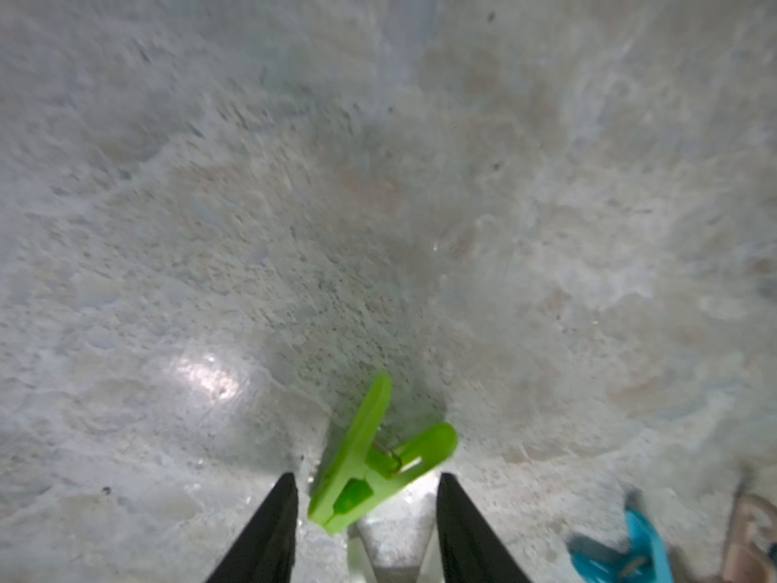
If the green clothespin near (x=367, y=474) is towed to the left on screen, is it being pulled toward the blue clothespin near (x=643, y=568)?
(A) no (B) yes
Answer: (A)
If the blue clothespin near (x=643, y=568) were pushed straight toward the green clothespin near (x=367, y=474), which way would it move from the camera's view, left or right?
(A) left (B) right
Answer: (A)
